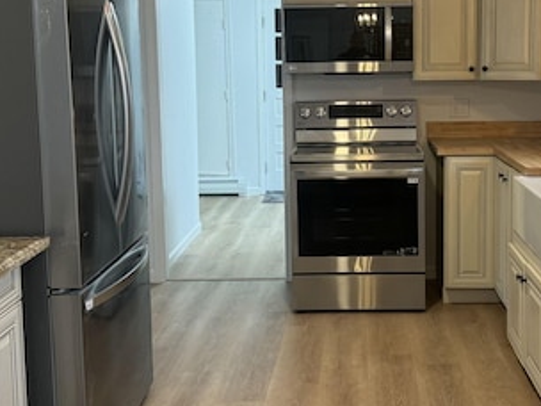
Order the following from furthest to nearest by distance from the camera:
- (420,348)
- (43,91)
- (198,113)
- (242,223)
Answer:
(198,113)
(242,223)
(420,348)
(43,91)

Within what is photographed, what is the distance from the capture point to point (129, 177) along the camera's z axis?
2.92m

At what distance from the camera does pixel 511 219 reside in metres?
3.59

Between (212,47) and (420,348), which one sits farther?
(212,47)

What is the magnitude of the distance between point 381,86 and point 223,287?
5.25 ft

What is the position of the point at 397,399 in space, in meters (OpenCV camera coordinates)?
(0.54, 0.82, 3.27)

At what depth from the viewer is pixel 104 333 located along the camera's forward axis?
2754 mm

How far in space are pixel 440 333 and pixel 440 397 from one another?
2.52ft

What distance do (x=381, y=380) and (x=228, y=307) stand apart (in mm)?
1321

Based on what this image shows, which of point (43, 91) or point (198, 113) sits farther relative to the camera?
point (198, 113)

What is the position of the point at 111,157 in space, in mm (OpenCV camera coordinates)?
(-551, -162, 2754)

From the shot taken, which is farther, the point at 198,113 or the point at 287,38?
the point at 198,113

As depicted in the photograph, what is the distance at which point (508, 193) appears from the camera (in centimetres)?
389

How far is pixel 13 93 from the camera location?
2.40 m

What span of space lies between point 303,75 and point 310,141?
422 mm

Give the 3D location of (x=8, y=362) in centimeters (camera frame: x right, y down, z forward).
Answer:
(-74, 45, 232)

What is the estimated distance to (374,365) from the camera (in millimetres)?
3627

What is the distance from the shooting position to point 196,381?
11.6ft

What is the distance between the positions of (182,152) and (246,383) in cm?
261

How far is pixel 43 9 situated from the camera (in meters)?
2.35

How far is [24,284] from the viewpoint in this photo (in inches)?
99.4

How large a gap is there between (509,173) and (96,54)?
219 centimetres

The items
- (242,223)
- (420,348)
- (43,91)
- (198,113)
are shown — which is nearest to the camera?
(43,91)
